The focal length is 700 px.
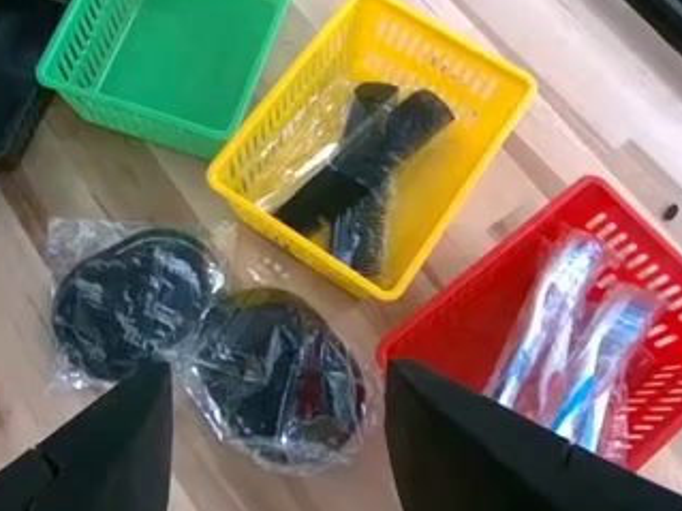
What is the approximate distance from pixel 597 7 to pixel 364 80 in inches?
6.69

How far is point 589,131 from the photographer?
1.489 ft

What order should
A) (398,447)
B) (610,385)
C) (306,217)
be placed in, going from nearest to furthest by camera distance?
(398,447)
(610,385)
(306,217)

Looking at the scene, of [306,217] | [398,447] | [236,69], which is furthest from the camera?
[236,69]

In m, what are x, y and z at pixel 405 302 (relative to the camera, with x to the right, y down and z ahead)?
(0.033, 0.026, 0.396)

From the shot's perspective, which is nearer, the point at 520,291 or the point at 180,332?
the point at 180,332

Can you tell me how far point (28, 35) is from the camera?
41.8 cm

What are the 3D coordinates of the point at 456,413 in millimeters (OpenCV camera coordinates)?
(13, 19, 87)

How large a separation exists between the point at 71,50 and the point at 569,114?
0.990 ft

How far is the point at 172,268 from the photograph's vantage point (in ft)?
1.218

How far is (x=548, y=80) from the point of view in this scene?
0.462 m

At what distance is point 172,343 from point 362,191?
0.448 ft

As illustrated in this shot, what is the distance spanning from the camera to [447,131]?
1.380 ft

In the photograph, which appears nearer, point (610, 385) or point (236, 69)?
point (610, 385)

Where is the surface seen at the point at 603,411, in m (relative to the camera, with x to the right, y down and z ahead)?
(0.116, 0.071, 0.335)

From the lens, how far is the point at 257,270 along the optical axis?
389 millimetres

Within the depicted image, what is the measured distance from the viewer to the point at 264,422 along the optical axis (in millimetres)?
343

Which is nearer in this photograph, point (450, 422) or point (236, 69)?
point (450, 422)

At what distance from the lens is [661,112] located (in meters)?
0.466

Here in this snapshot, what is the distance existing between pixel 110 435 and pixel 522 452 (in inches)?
1.74

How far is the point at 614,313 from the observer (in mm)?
370

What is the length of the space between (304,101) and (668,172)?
223mm

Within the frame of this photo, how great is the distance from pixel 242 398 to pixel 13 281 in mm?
146
